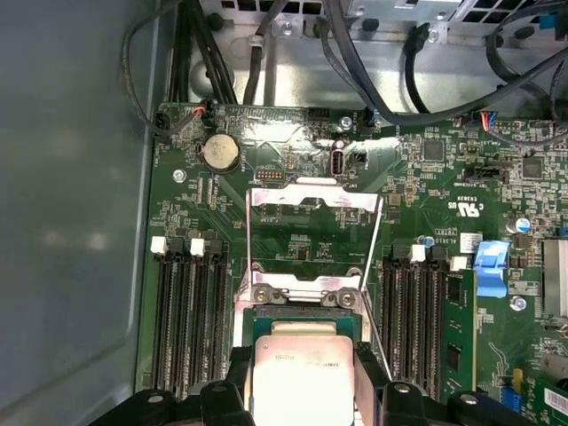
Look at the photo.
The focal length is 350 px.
the cpu cover @ column 311, row 190 z distance from camera ... 0.153 m
the surface at column 280, row 95 z distance from camera ... 0.222 m
the surface at column 307, row 222 z distance from camera ... 0.200 m
the blue clip @ column 490, row 267 z distance from camera ... 0.194 m
